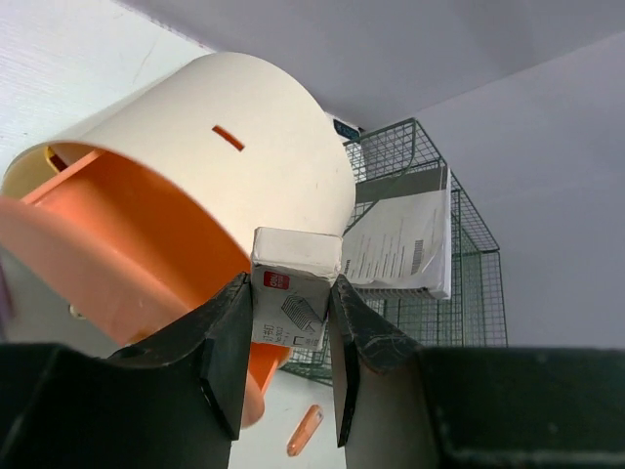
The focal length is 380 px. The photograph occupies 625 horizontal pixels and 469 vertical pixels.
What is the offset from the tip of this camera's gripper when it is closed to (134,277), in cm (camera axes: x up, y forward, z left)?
(-0.1, 2.1, 7.1)

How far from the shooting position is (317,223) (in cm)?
28.4

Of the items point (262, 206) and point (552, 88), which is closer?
point (262, 206)

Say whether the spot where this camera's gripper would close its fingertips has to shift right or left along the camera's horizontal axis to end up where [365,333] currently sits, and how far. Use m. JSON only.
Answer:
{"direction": "right", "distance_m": 0.019}

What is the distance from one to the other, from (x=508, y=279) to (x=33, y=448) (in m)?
0.837

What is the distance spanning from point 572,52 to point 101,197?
83.9 cm

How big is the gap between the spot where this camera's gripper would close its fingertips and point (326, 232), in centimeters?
15.1

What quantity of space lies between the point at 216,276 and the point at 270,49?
49.3 cm

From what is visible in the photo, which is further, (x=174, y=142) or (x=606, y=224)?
(x=606, y=224)

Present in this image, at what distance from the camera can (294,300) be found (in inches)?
5.40

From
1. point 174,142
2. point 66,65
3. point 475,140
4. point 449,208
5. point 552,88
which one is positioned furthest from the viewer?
point 475,140

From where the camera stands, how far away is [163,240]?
0.842 ft

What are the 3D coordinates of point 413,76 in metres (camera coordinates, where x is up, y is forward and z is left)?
(0.315, 0.745, -0.212)

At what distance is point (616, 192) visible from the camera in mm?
650

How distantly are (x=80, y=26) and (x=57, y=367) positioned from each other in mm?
519

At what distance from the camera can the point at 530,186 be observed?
2.409ft

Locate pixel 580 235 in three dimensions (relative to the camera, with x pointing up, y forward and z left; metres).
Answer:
(0.004, 0.680, -0.494)

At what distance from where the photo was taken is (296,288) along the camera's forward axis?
133 millimetres

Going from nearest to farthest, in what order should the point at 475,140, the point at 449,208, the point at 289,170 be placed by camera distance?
the point at 289,170 → the point at 449,208 → the point at 475,140

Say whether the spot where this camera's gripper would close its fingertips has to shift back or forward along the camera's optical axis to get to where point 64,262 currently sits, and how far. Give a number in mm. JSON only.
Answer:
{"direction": "forward", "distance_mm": 33}

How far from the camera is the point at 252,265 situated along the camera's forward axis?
129 mm

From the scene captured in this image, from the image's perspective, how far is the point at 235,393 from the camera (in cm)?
10.6

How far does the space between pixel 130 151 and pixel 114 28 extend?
36.1 cm

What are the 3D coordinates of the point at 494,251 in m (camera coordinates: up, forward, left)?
(-0.027, 0.770, -0.383)

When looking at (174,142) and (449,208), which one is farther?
(449,208)

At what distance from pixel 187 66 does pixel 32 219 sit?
0.182 meters

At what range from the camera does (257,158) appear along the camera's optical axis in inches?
9.67
